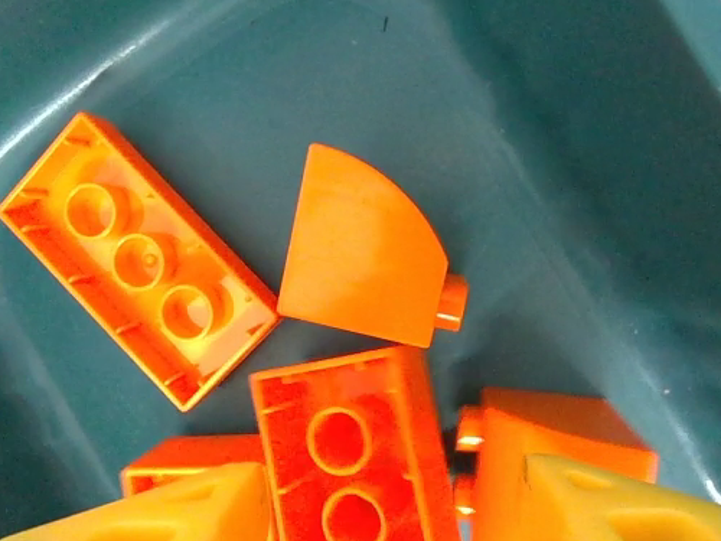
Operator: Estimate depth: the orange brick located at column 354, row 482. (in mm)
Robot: 101 mm.
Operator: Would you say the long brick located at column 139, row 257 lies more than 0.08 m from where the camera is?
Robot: Yes.
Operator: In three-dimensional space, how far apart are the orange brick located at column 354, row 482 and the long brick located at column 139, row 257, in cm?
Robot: 7.2 cm.
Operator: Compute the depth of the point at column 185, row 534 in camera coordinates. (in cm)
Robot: 6.8 cm.
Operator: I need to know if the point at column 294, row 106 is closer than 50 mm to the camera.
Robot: No.
